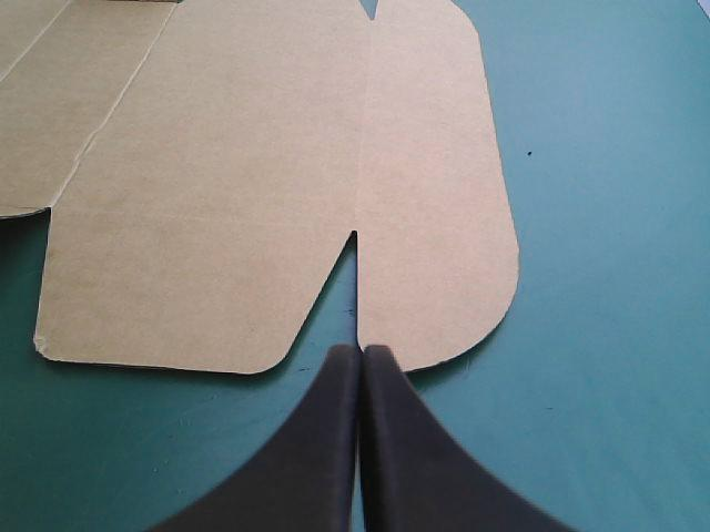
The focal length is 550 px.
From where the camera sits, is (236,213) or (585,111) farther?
(585,111)

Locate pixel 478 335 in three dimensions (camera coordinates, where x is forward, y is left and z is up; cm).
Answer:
(29.5, -6.7, -5.1)

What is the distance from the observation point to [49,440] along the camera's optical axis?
0.241 m

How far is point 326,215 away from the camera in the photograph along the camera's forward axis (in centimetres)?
34.5

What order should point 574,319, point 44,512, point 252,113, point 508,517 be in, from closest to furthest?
point 508,517 → point 44,512 → point 574,319 → point 252,113

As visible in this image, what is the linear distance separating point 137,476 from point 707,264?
33.9cm

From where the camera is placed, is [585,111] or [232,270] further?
[585,111]

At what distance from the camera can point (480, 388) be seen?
0.275 meters

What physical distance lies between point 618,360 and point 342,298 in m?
0.150

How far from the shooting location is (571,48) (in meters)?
0.511

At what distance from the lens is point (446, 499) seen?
0.066m

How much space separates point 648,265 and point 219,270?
0.846 ft

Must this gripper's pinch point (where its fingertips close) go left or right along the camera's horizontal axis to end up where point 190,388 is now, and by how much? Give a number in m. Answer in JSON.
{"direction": "left", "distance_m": 0.079}

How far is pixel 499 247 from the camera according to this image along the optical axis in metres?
0.339

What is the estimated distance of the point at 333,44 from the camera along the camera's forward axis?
492 millimetres

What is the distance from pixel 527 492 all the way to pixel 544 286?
120 mm

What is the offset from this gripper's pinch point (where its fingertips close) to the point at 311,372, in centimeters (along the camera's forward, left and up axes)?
(15.0, 2.3, -3.4)

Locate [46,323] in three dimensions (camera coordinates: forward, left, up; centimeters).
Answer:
(27.8, 15.4, -4.2)

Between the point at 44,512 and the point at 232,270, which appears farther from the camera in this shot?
the point at 232,270

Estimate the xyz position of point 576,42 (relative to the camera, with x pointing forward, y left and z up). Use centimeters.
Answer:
(51.8, -20.8, 18.5)

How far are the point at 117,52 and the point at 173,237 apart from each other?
0.217 meters

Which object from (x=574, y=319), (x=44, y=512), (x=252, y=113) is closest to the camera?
(x=44, y=512)

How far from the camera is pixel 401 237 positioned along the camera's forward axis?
33.8 cm

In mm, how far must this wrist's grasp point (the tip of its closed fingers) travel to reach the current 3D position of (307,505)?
59

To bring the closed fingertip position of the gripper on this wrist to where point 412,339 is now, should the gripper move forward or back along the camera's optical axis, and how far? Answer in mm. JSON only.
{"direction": "forward", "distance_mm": 166}

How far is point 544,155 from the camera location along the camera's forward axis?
403 mm

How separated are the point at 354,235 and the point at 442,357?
94mm
